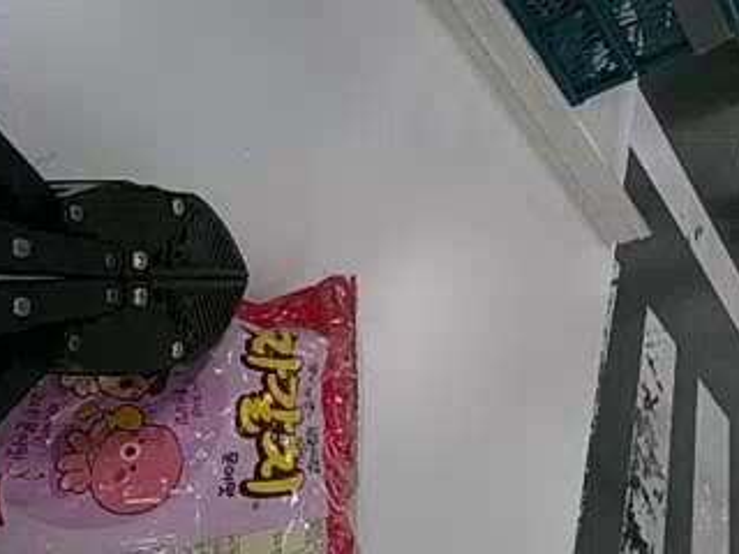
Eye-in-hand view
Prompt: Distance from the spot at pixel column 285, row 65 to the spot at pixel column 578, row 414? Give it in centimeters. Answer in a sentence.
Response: In the real scene, the spot at pixel column 578, row 414 and the spot at pixel column 285, row 65 are separated by 37cm, point to point.

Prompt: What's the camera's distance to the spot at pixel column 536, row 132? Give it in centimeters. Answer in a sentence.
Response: The z-distance from the camera to the spot at pixel column 536, row 132 is 46cm.

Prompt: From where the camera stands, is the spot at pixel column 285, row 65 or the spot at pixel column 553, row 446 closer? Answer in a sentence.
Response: Out of the spot at pixel column 285, row 65 and the spot at pixel column 553, row 446, closest to the camera is the spot at pixel column 285, row 65.

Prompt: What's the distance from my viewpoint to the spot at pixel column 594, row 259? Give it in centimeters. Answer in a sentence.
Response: In camera coordinates, the spot at pixel column 594, row 259 has a depth of 51cm.

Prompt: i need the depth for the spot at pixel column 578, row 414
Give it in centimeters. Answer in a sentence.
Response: In camera coordinates, the spot at pixel column 578, row 414 has a depth of 43cm.

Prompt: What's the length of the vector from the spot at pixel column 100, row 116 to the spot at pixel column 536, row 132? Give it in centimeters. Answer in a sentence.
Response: The segment joining the spot at pixel column 100, row 116 and the spot at pixel column 536, row 132 has a length of 37cm.

